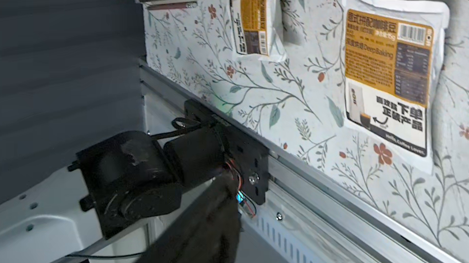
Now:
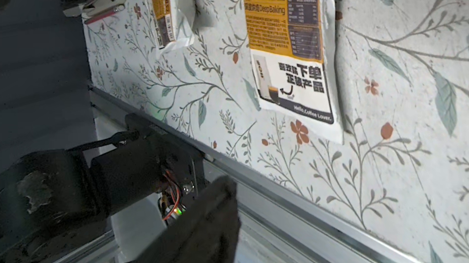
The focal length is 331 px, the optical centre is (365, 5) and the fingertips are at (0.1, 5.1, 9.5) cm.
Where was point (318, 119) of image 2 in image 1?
[410, 150]
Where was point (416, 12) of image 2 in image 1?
out of view
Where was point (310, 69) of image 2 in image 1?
[412, 110]
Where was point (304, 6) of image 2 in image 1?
[414, 57]
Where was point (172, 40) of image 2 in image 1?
[264, 54]
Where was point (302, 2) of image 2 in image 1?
[413, 53]
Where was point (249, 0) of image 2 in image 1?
[352, 37]
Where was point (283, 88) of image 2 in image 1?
[376, 117]
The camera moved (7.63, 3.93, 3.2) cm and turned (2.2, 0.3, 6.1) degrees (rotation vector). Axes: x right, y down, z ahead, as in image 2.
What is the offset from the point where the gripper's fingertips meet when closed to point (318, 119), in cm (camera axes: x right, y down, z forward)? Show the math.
Match in image 1: (410, 150)
Lens distortion: small
Without the rotation = (410, 150) rotated by (-2.2, -0.3, -6.1) degrees = (425, 160)
Disparity in x = 425 - 318 = 107 px
Pixels from centre = 425 - 365 = 60 px
Depth = (focal length · move right - pixels from centre · move ahead) / disparity = (331 · 7.63 - 60 · 3.2) / 107 = (2525.53 - 192) / 107 = 2333.53 / 107 = 21.8 cm
Right of the camera ≈ -3.1 cm
Down from the camera ≈ 7.0 cm
From the fingertips = (right, down, depth) - fingertips = (-3.1, 7.0, 21.8) - (0.1, 5.1, 9.5) = (-3.2, 1.9, 12.3) cm
If I closed now, would that point be between the fingertips? no
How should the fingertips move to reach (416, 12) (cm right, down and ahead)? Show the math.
Match in image 1: out of view, so can't triangulate
Estimated depth ≈ 17.5 cm
Right of the camera = (x - centre x) · depth / focal length = (416 - 365) · 17.5 / 331 = 2.7 cm
Down from the camera = (y - centre y) · depth / focal length = (12 - 5) · 17.5 / 331 = 0.4 cm
From the fingertips = (right, down, depth) - fingertips = (2.7, 0.4, 17.5) - (0.1, 5.1, 9.5) = (2.6, -4.7, 8.0) cm
If I closed now, would that point be between the fingertips? no
